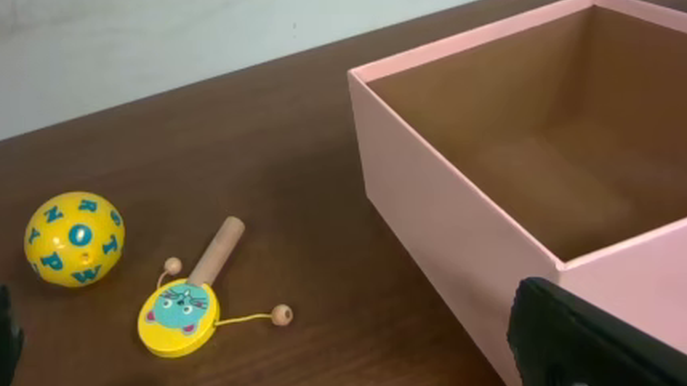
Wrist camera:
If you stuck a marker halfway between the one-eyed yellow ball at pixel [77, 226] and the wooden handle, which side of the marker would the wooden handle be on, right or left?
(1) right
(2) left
1

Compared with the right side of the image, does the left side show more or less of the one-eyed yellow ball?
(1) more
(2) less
1

